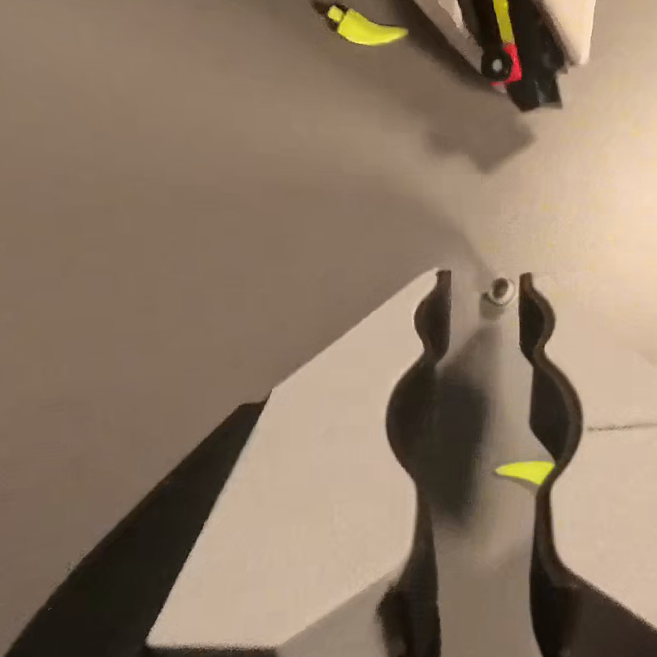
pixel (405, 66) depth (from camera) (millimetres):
179
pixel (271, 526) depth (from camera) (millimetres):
80
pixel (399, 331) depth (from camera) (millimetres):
112
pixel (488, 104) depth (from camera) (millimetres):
175
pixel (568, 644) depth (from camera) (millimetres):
69
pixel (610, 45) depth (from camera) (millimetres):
180
